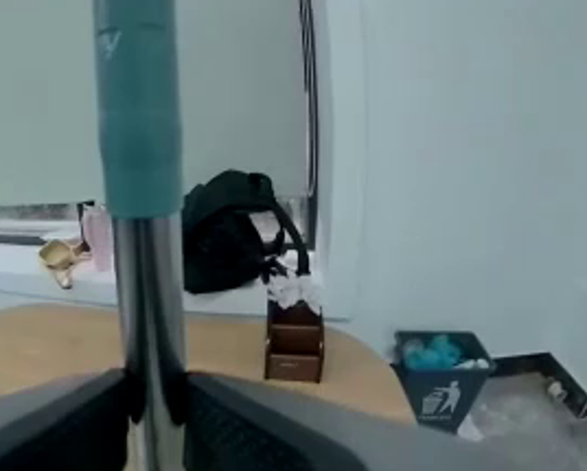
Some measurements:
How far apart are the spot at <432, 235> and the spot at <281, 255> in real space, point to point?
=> About 510 mm, straight-line.
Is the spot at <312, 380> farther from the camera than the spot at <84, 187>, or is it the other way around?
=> The spot at <84, 187> is farther.
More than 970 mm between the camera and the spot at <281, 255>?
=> Yep.
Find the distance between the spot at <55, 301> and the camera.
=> That's 1016 mm.
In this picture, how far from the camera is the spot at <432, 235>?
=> The spot at <432, 235> sits about 1035 mm away.
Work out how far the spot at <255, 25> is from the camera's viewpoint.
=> Its depth is about 1007 mm.
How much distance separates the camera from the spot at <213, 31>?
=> Roughly 993 mm.
